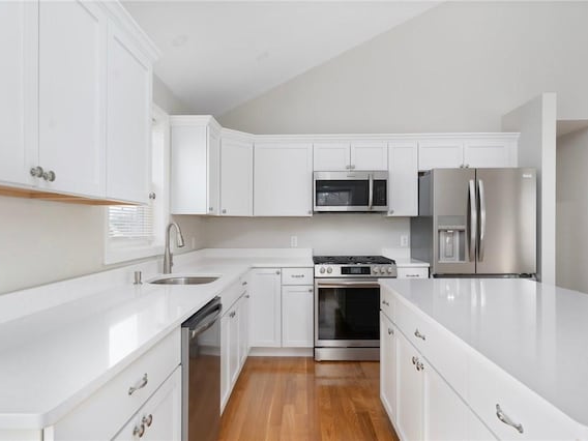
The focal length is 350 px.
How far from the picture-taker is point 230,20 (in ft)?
8.49

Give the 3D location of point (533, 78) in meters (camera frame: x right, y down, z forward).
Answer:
(2.75, -1.63, 4.09)

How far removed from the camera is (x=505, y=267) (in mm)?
3333

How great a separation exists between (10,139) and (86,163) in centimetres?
35

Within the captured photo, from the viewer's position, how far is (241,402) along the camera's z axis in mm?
2596

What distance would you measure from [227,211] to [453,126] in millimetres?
2796

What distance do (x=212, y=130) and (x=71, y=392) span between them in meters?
2.77

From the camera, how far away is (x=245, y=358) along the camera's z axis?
3.27m

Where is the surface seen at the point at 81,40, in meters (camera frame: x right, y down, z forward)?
(-0.80, -0.67, 1.31)

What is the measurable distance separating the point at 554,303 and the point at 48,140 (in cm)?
216

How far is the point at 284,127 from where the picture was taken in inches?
163

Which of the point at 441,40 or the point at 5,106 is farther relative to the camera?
the point at 441,40

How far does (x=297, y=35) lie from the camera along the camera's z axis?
10.9 ft

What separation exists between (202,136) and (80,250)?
1615 millimetres

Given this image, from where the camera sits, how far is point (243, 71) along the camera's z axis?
3413 millimetres

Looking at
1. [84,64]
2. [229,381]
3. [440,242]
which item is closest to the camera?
[84,64]

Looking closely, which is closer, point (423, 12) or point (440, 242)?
point (440, 242)

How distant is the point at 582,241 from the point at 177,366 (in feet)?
15.0

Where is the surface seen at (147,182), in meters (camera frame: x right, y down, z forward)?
(-0.80, -0.21, 1.92)

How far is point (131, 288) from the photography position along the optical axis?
6.80 feet

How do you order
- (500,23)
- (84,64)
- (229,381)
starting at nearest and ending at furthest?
(84,64) → (229,381) → (500,23)

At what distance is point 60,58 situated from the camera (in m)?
1.21

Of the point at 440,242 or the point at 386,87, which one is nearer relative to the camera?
the point at 440,242
